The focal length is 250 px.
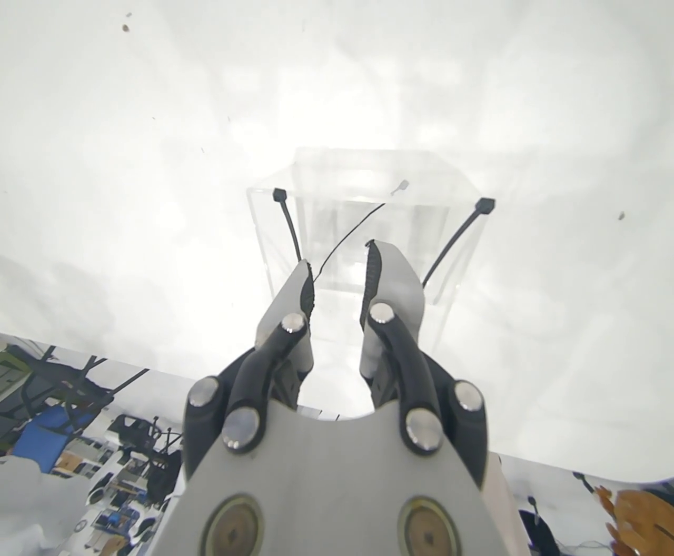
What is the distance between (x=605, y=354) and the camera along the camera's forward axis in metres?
0.160

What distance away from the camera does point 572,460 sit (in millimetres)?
247

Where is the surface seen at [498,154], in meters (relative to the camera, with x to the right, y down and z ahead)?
(0.071, -0.050, 0.107)

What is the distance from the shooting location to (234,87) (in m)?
0.111

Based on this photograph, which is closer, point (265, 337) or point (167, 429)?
point (265, 337)

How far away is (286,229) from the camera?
0.502 feet

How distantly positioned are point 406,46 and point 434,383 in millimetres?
123

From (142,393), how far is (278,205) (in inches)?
148.18

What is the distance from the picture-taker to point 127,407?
3.185 m

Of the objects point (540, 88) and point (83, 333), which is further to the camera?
point (83, 333)

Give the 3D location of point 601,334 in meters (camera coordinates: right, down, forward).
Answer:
(0.167, 0.044, 0.152)

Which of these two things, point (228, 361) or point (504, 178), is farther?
point (228, 361)

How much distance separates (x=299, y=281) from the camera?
0.350 ft

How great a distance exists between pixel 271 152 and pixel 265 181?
1.7 cm

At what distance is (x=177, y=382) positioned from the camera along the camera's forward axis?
2327 millimetres

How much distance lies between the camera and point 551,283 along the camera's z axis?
5.45 inches

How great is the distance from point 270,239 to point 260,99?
79 mm
